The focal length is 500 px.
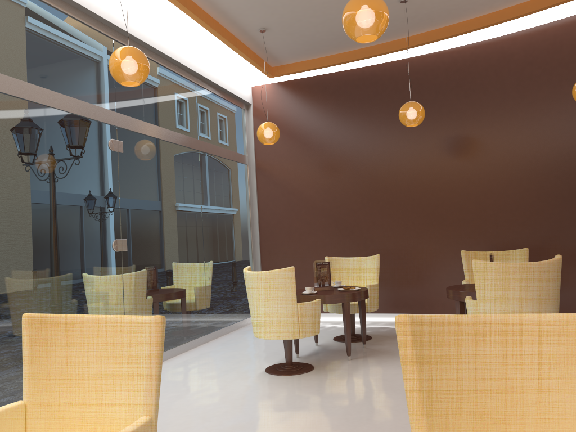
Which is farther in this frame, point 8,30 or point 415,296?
point 415,296

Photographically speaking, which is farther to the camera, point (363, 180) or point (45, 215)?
point (363, 180)

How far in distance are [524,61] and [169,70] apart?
14.8 feet

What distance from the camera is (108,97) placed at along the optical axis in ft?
16.3

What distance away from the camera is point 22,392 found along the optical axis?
378 cm

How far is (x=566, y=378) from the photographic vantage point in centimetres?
149

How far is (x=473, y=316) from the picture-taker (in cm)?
159

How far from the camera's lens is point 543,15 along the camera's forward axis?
20.5 ft

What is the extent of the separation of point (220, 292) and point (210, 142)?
6.81 feet

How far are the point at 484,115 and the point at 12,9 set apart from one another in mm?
5585

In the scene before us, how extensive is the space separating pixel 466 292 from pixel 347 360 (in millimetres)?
1356

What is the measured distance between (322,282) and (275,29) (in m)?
3.36

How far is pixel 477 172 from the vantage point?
22.2ft

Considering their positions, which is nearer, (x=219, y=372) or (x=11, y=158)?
(x=11, y=158)

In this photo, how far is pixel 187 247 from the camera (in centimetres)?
615

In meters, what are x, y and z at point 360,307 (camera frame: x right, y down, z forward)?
(0.81, 1.03, 5.61)

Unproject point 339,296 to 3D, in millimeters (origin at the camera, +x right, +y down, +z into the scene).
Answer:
(524, 822, 5079)

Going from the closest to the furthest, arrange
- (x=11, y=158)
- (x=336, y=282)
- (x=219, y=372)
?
(x=11, y=158)
(x=219, y=372)
(x=336, y=282)

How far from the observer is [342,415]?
3.52 meters

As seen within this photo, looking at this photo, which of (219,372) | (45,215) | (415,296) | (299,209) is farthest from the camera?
(299,209)

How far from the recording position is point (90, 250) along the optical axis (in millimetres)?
4562

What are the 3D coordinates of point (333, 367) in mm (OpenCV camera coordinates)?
(441, 1471, 4857)

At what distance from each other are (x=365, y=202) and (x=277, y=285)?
10.8ft
